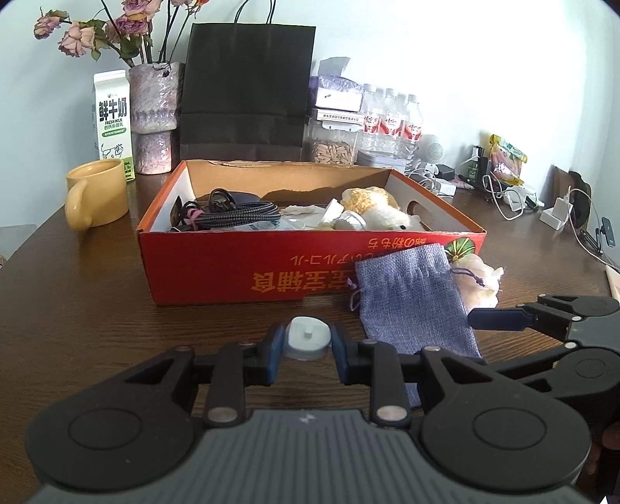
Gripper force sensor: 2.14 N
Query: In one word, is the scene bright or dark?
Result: Bright
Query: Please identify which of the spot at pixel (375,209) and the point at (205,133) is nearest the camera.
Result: It looks like the spot at pixel (375,209) is nearer.
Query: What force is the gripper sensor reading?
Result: It reads 2.14 N.
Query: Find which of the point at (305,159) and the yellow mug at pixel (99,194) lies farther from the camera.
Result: It's the point at (305,159).
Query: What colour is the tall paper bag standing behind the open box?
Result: The tall paper bag is black.
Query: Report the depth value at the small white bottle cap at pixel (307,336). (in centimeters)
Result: Depth: 13.8 cm.
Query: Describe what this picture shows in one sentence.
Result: A black gripper holds a small white object over a wooden table with an open box of odds and ends, a mug, a drawstring pouch, flowers, a paper bag and water bottles.
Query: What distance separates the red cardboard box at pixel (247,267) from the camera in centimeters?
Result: Roughly 22.1 cm.
